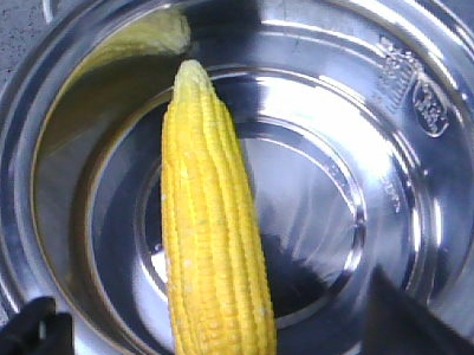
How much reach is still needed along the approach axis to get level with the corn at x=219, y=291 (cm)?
Approx. 13 cm
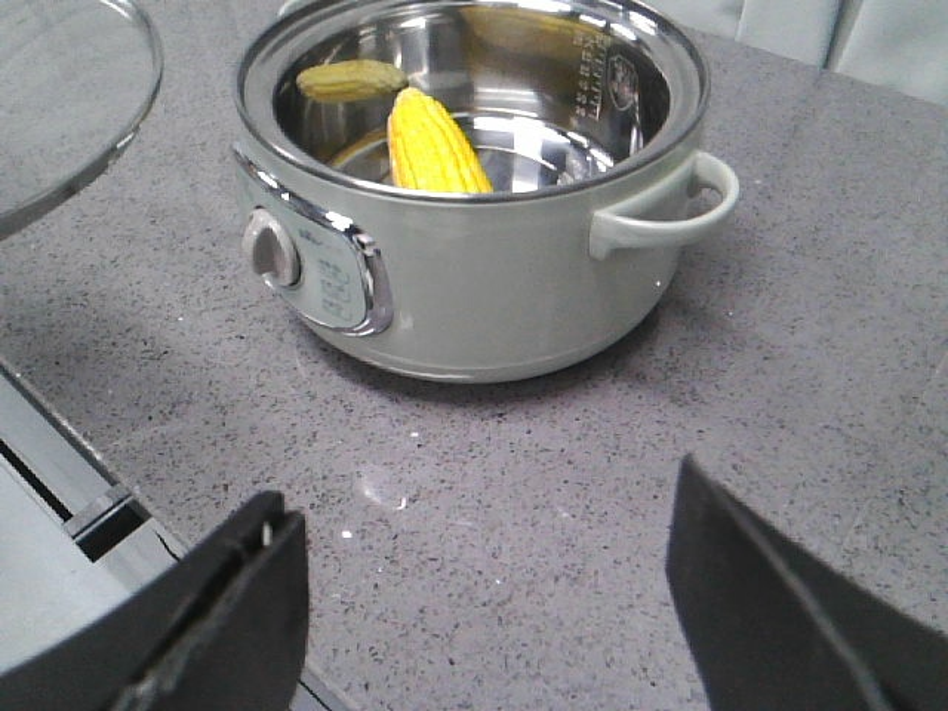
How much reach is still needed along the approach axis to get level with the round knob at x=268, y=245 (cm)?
Approx. 24 cm
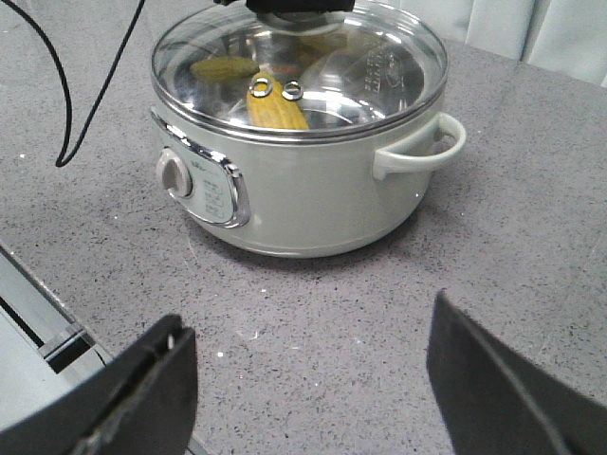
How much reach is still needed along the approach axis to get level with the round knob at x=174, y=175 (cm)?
Approx. 24 cm
